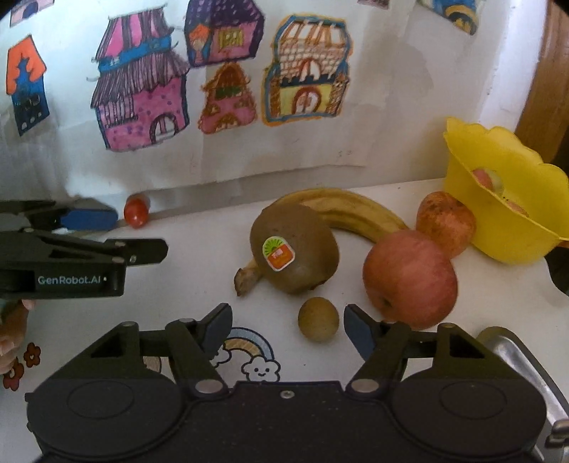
**Tell me how far into the scene pixel column 262, row 68 sits, measured from the camera. Tell me briefly.**
Somewhere near 175 mm.

**Between the small brown round fruit at column 318, row 320 and the smaller apple at column 446, row 223, how far is it? Tell me briefly.**
Close to 145 mm.

**How much distance separates the camera from the small brown round fruit at column 318, row 320? Tell me briefly.**
158 mm or so.

**Estimate the camera's range to the yellow bowl at column 505, row 214. Tell me briefly.**
Estimated at 178 mm.

